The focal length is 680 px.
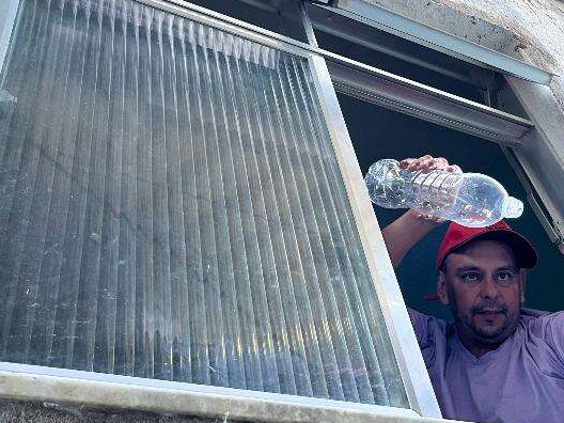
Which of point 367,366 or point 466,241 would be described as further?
point 466,241

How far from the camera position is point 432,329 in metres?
2.89

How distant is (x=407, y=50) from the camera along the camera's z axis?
3047 millimetres

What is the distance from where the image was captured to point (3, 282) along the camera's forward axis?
3.73ft

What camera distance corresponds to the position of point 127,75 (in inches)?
68.9

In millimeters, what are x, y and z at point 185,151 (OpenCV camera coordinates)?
(-225, -142, 1628)

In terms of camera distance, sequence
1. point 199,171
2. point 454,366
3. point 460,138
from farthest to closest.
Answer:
point 460,138
point 454,366
point 199,171

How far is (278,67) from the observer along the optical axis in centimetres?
212

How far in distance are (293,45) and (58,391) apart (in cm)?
153

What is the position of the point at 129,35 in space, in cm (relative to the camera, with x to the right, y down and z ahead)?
(-40, -47, 188)

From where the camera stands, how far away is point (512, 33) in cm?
286

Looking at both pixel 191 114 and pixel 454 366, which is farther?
pixel 454 366

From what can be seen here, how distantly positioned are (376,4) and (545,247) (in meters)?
1.93

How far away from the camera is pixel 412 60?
121 inches

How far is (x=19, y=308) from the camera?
3.65ft

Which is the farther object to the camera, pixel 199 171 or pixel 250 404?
pixel 199 171

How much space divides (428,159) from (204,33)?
1062 millimetres

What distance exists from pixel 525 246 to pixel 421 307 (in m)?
1.28

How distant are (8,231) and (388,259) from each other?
30.9 inches

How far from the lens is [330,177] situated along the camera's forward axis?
1757mm

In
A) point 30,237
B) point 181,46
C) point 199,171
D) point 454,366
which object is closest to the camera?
point 30,237

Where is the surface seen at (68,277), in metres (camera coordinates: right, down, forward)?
(-0.36, 0.11, 1.21)

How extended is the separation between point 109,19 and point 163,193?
0.67 meters
